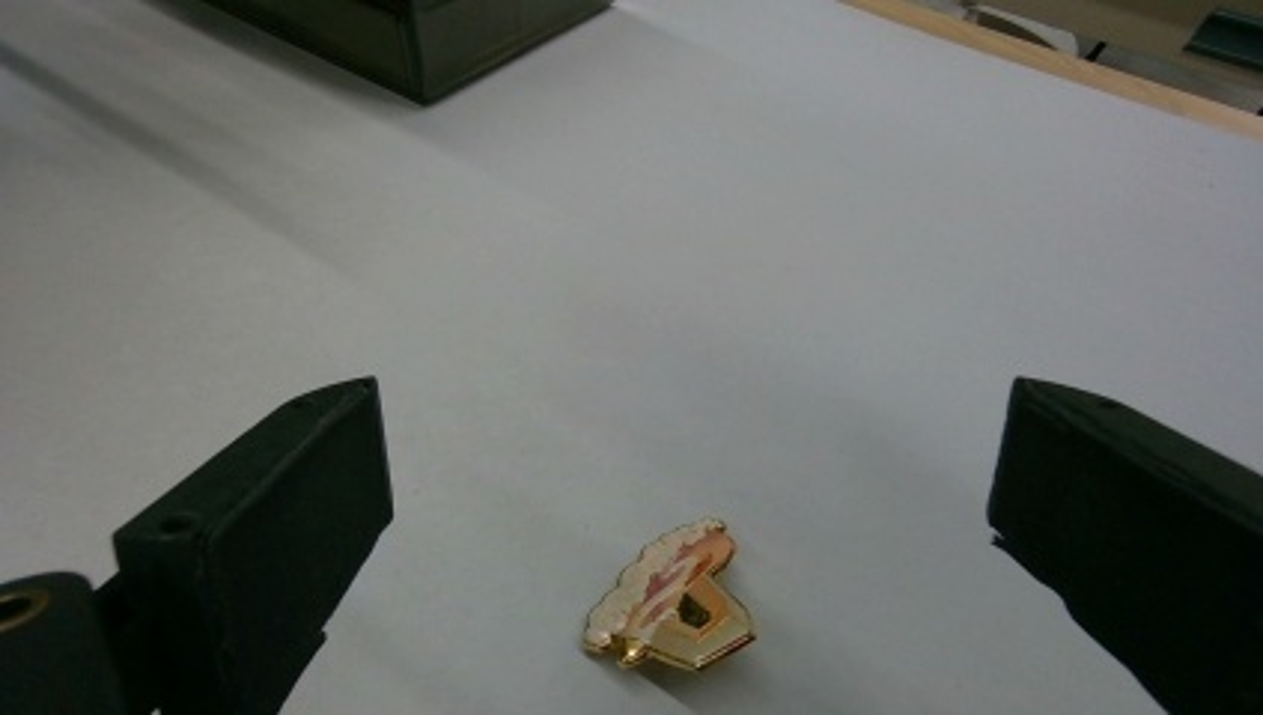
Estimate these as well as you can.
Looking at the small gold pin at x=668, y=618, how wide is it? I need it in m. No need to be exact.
Roughly 0.03 meters

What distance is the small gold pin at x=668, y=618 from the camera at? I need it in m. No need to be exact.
Roughly 0.13 meters

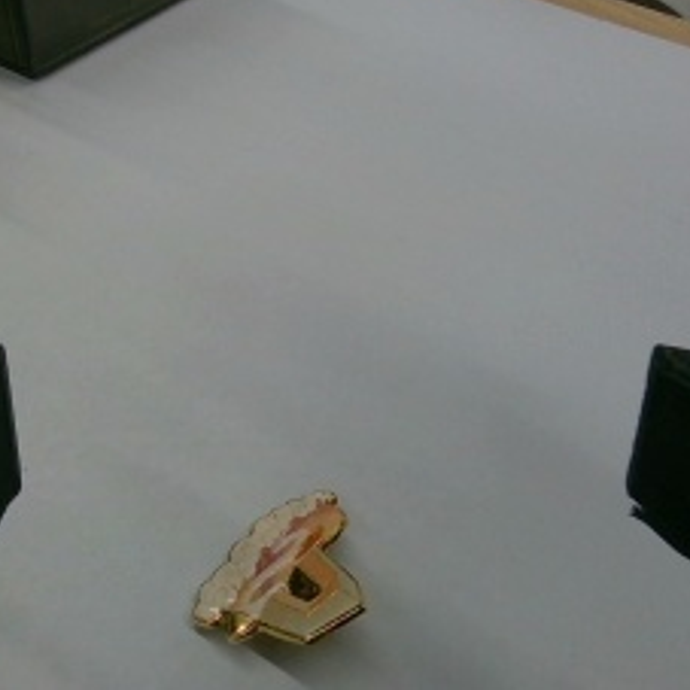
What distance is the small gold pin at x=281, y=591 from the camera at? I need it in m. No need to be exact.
Roughly 0.13 meters

